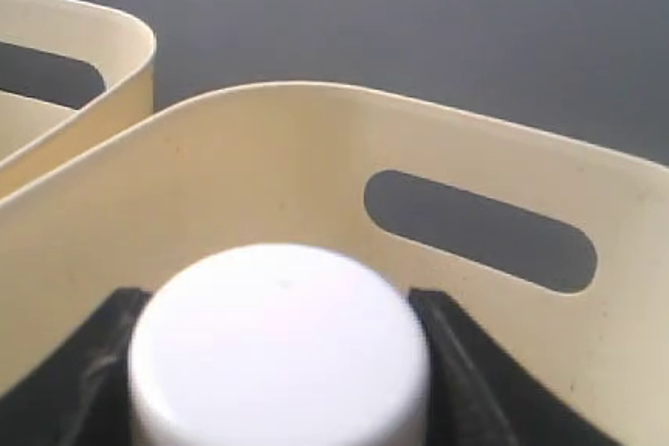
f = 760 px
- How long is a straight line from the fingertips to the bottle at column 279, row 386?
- 30 millimeters.
